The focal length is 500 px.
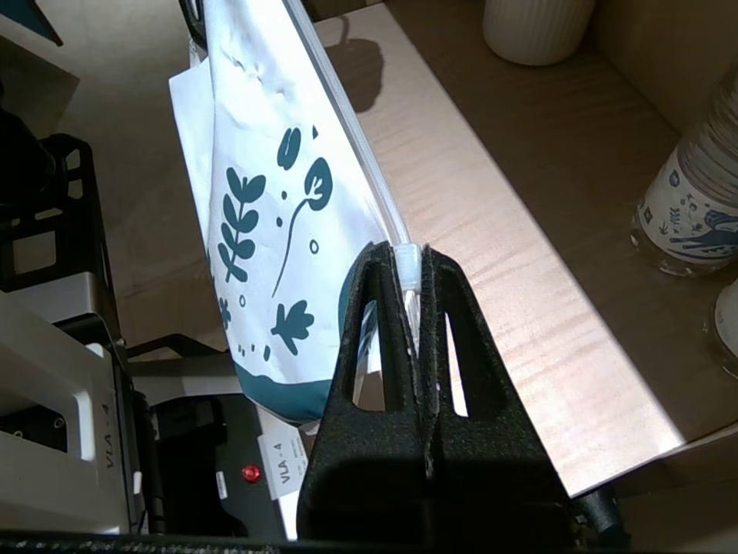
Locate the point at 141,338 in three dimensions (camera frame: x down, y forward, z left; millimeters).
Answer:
(163, 1310, 608)

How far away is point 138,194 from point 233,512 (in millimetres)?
1165

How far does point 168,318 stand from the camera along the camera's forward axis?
1.333 m

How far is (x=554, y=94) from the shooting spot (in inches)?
17.06

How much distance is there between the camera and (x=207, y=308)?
1.331 meters

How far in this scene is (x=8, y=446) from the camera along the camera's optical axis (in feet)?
1.013

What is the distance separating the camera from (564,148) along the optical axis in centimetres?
40.4

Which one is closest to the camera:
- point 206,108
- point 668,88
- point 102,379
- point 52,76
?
point 206,108

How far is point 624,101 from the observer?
42.3 centimetres

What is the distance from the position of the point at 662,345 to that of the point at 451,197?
0.180 m

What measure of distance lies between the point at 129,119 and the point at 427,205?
70.15 inches

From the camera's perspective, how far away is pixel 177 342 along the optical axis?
991 millimetres

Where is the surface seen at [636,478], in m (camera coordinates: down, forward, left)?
(0.123, 0.299, -0.163)

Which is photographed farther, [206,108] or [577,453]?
[577,453]

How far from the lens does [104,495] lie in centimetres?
41.5

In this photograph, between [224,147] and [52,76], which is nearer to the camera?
[224,147]

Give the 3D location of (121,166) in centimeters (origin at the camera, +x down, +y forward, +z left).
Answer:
(-38.1, 168.6, 85.5)

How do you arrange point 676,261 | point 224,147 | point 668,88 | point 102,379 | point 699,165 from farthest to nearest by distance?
1. point 102,379
2. point 668,88
3. point 676,261
4. point 699,165
5. point 224,147

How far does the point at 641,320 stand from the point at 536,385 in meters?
0.087

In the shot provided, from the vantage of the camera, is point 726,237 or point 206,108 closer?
point 206,108

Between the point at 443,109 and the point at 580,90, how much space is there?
121 millimetres

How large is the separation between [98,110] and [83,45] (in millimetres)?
481

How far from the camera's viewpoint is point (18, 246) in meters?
0.583
